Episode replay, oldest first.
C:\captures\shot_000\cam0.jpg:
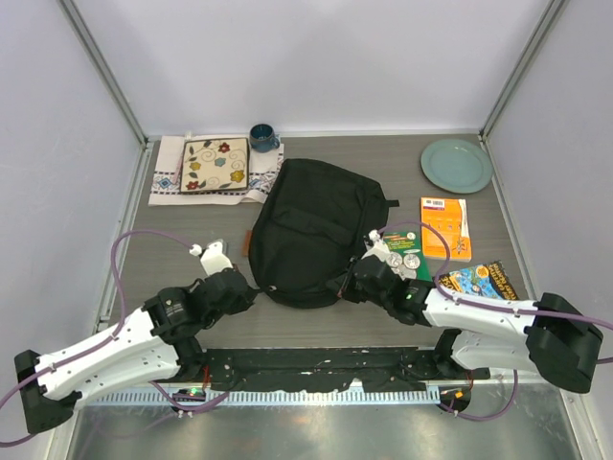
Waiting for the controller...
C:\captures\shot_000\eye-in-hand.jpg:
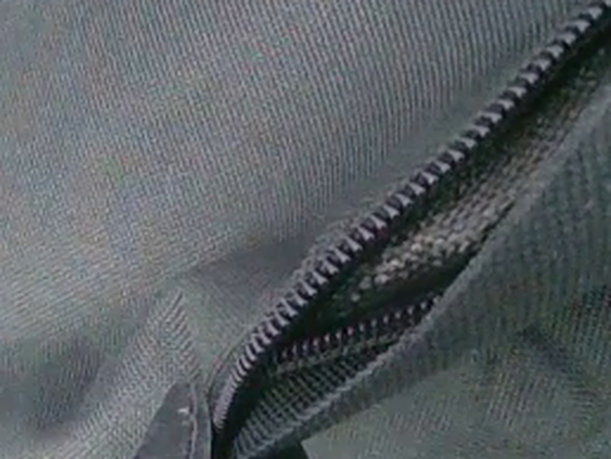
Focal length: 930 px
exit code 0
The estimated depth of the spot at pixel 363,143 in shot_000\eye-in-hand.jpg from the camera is 15.6 cm.
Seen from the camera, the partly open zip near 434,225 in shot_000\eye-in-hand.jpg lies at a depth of 12.4 cm.
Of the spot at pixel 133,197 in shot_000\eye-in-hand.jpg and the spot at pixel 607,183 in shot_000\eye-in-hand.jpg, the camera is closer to the spot at pixel 607,183 in shot_000\eye-in-hand.jpg.
